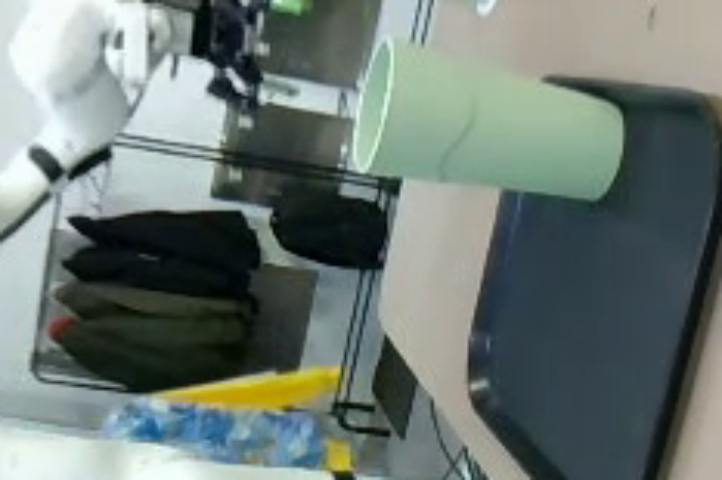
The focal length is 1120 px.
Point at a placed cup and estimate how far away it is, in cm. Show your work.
Position in the image: (457, 122)
Edge pixels: (361, 104), (622, 136)
Span in the image = sqrt((622 - 361)**2 + (136 - 104)**2) = 263 px
Actual span ~ 16.8 cm
Distance = focal length * actual span / span in the image = 1120 * 16.8 / 263 = 71.5 cm
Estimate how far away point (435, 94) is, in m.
0.65
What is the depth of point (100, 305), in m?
4.27
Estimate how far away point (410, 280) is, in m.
1.18
